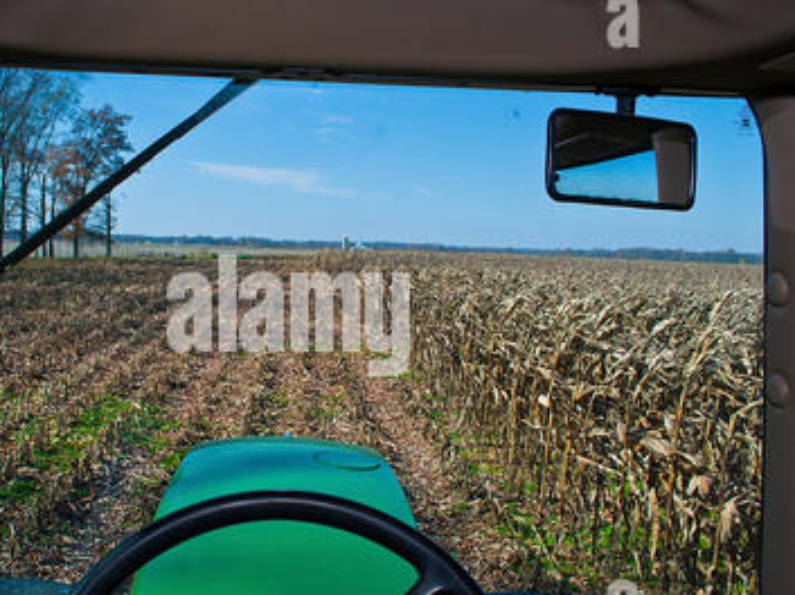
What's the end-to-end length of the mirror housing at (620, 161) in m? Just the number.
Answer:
0.21
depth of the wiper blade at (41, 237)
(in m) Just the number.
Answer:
1.20
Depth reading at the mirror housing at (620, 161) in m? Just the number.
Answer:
1.32
